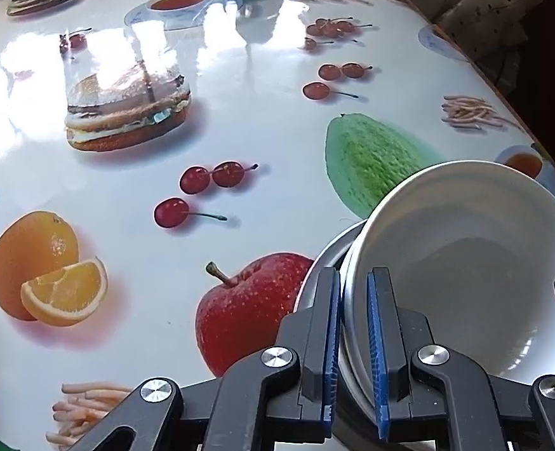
### Tell which is farther away: the surface at (x=459, y=257) or the surface at (x=153, y=118).
[A] the surface at (x=153, y=118) [B] the surface at (x=459, y=257)
A

### Tell which is farther away: the surface at (x=335, y=333) or the surface at (x=38, y=328).
[A] the surface at (x=38, y=328) [B] the surface at (x=335, y=333)
A

### Tell which is farther away: the surface at (x=54, y=331) or the surface at (x=306, y=27).
[A] the surface at (x=306, y=27) [B] the surface at (x=54, y=331)
A

